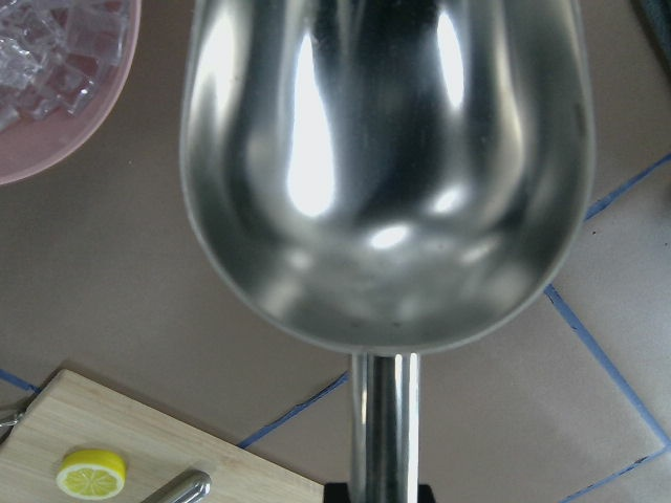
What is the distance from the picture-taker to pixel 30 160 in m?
0.227

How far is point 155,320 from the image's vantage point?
1.319ft

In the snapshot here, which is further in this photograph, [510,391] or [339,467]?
[339,467]

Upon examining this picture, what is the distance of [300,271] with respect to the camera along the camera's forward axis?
0.432ft

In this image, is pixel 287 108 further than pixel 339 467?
No

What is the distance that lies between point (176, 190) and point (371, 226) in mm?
242

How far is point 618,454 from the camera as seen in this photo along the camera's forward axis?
59.5 centimetres

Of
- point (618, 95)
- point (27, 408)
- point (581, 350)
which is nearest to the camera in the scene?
point (618, 95)

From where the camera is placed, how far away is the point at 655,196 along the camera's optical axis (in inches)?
15.34

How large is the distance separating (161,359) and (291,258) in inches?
13.36

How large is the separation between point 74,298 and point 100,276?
0.032m

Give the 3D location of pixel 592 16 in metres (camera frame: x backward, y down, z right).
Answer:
(-0.308, -0.149, 0.163)

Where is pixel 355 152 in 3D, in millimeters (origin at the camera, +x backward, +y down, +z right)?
(-136, -27, 5)

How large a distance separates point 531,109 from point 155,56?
0.765ft

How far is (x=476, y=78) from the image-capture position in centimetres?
14.3

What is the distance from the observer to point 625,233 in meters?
0.407

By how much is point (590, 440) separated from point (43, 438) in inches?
23.00

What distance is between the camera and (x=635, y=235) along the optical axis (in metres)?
0.409

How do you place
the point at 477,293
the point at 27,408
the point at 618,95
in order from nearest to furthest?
the point at 477,293 < the point at 618,95 < the point at 27,408

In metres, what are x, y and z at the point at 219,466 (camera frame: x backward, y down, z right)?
(-0.492, 0.221, -0.119)

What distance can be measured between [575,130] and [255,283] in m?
0.115

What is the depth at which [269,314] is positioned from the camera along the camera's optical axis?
0.417ft

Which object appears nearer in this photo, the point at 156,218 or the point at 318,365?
the point at 156,218
